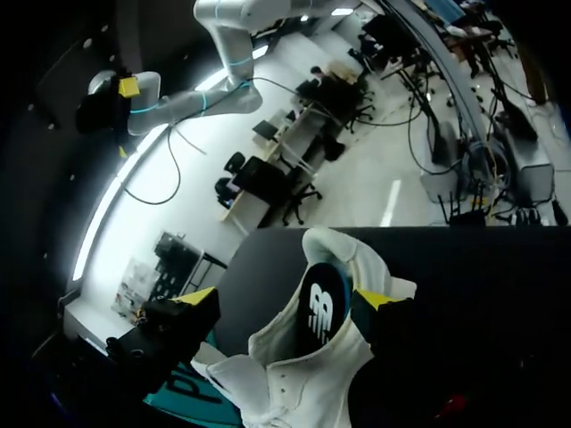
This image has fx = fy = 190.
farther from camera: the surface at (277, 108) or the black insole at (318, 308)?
the surface at (277, 108)
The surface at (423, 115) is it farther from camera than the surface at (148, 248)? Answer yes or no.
no
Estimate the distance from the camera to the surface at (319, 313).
0.15 m
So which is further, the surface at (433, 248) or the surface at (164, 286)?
the surface at (164, 286)
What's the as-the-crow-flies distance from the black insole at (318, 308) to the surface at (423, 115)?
2.21 m
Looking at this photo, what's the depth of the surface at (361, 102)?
2.97 m
